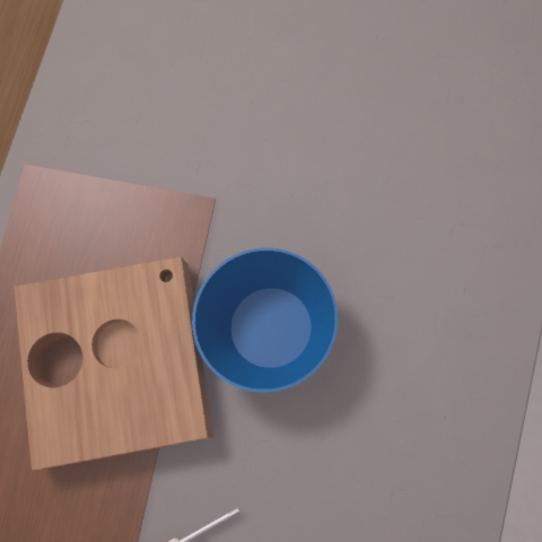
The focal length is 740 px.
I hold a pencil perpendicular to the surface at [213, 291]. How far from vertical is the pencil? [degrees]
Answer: 72°.
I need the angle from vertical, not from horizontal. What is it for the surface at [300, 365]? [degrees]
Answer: 24°.
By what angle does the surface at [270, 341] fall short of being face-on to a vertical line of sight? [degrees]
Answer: 0°.
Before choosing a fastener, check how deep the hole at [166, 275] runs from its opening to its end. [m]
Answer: 0.02 m.
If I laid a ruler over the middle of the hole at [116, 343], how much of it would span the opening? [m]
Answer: 0.05 m.
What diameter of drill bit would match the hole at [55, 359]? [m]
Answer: 0.05 m.
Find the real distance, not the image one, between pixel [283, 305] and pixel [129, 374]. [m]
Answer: 0.16 m.
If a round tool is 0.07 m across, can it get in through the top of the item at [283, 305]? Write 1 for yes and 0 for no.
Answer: 1
